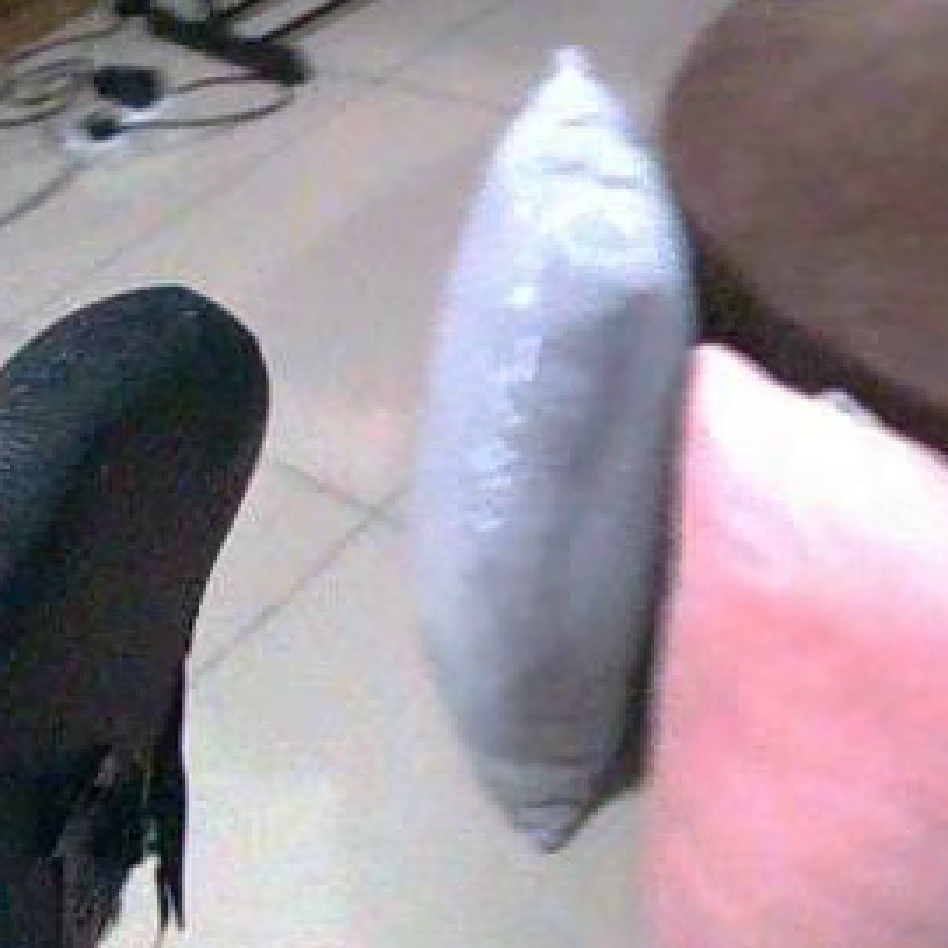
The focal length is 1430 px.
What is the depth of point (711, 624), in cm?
62.4
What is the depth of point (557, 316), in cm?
71.2
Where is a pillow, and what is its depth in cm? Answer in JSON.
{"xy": [557, 372], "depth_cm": 72.3}
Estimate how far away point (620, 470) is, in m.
0.74
